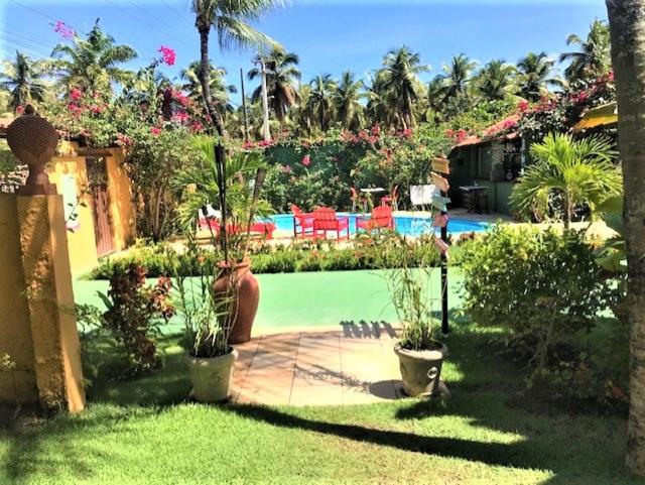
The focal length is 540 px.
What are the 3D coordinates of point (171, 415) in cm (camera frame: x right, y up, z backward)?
(-108, -125, -386)

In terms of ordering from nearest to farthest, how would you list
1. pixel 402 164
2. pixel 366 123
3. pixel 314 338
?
1. pixel 314 338
2. pixel 402 164
3. pixel 366 123

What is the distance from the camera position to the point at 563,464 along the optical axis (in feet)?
9.97

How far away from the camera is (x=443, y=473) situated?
300 cm

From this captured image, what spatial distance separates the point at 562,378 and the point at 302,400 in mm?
1891

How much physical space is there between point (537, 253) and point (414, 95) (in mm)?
42670

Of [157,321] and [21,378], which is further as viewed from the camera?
[157,321]

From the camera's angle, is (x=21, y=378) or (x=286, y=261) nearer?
(x=21, y=378)

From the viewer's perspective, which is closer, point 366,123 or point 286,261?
point 286,261

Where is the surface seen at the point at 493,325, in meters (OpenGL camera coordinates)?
(1.44, -0.70, -4.52)

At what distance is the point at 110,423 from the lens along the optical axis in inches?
148

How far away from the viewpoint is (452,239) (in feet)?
34.6

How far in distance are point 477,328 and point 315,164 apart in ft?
50.1

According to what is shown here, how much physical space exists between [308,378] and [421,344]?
104cm

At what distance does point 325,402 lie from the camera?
160 inches

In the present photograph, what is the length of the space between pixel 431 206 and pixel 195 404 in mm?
2685

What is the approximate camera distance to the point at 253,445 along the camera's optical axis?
134 inches

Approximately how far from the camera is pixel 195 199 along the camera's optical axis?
5410mm

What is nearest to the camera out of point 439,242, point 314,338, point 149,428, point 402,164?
point 149,428

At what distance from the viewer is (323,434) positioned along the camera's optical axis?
355 cm

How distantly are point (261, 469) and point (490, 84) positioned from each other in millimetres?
41823

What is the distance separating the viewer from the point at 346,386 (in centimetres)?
438

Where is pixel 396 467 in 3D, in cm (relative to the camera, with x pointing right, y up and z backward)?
(43, -129, -309)
